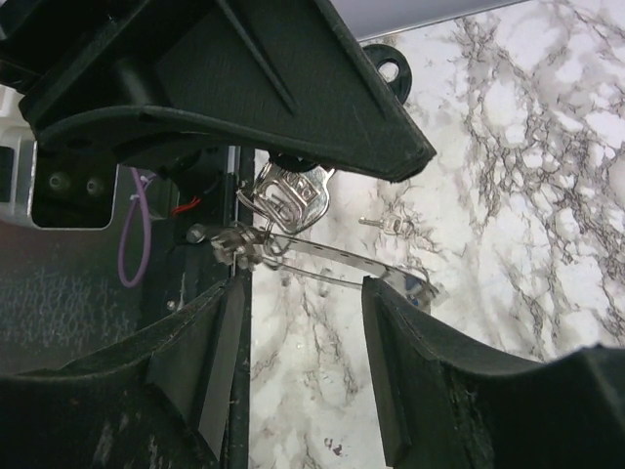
Tell me if point (237, 201) is nearer to the camera than 1 metre.
yes
Point (595, 333) is how far from the camera? (in metres)
0.362 metres
Is it point (169, 375) or point (286, 390) that's closer to the camera?
point (169, 375)
